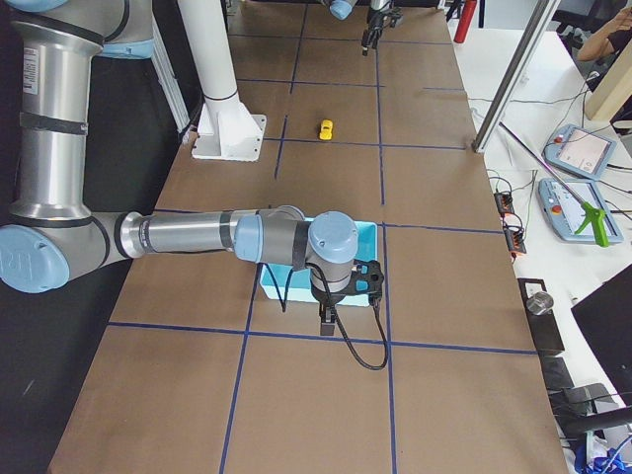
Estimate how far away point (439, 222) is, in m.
1.25
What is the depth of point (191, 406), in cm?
91.6
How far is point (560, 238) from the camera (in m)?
1.33
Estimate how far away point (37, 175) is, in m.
0.57
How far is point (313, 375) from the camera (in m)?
0.96
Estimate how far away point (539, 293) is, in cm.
110.4
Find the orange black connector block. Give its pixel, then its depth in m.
(514, 236), 1.286 m
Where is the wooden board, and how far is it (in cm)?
(613, 89), 160.0 cm
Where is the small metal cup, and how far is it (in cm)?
(540, 302), 108.8 cm
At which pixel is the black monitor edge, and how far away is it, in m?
(603, 317), 0.905 m
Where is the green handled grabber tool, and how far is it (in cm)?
(595, 215), 124.2 cm
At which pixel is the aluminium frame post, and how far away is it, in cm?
(513, 78), 117.4 cm
